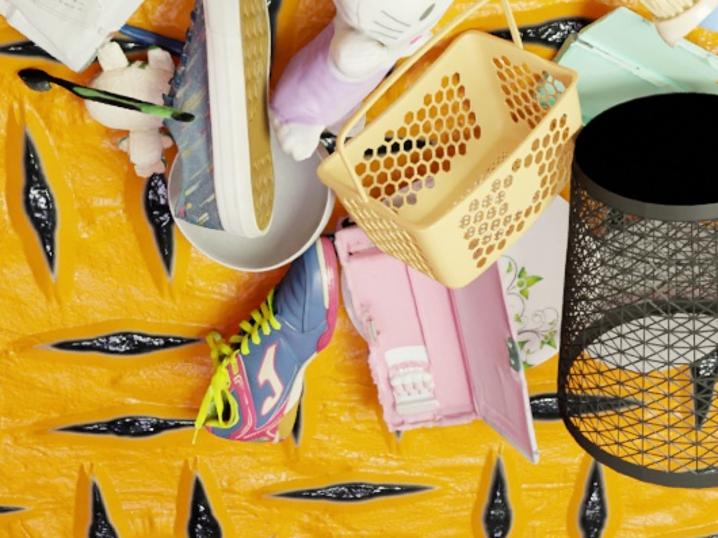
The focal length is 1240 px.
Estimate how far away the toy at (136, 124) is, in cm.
99.3
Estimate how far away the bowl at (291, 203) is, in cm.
102.1
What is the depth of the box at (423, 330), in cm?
107.6
